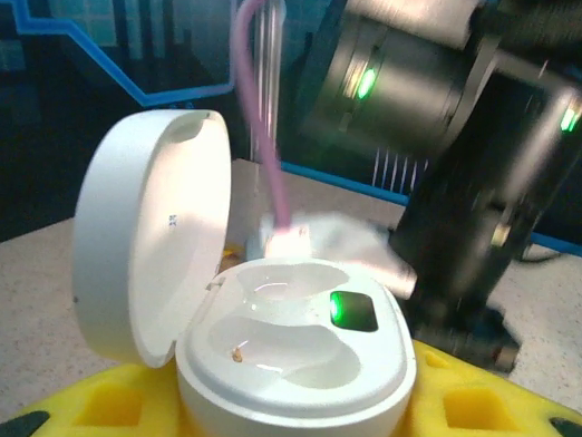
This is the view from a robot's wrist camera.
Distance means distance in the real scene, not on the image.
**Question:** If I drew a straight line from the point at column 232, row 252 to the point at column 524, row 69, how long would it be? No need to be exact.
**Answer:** approx. 42 centimeters

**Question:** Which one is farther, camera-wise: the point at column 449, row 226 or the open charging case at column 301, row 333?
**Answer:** the point at column 449, row 226

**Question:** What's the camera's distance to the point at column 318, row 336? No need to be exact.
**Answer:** approx. 7 centimeters

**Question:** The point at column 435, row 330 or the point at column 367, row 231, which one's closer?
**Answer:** the point at column 435, row 330

